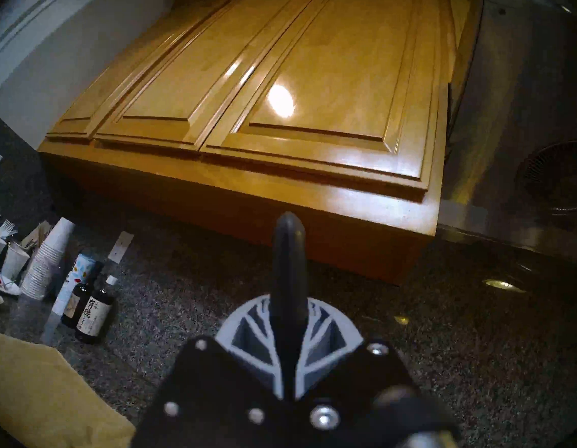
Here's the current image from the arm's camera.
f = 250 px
estimated 3D distance, point column 380, row 289 to point column 367, row 258 = 14 cm
point column 368, row 183 → the black utensil handle @ column 290, row 256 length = 31 cm
point column 402, row 128 distance from lens = 39 cm
